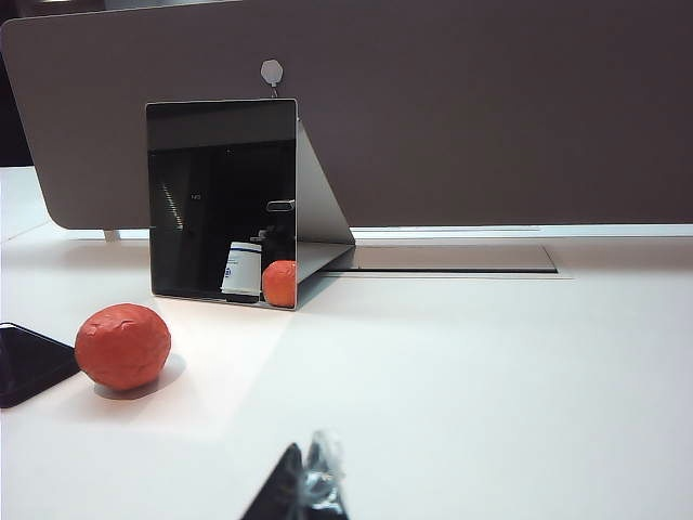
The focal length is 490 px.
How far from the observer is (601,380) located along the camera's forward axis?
0.409 metres

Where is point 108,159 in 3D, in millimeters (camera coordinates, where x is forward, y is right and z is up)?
(768, -379, 153)

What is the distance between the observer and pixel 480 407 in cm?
38.5

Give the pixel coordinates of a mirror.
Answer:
[221,203]

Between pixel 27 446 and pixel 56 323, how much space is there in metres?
0.219

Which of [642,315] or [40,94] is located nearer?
[642,315]

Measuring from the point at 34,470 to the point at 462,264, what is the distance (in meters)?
0.498

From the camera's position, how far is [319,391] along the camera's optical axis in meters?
0.414

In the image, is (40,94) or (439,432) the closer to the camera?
(439,432)

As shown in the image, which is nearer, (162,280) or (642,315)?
(642,315)

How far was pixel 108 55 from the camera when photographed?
707 mm

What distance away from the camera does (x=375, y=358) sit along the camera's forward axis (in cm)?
45.7

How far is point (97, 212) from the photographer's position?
0.807 m

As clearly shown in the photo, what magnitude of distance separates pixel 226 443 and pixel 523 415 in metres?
0.223

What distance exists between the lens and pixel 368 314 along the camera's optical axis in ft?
1.765

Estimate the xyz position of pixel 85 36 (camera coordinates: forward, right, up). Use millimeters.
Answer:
(700, -379, 315)

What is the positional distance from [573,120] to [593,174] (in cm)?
8.2

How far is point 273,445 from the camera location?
35.9cm
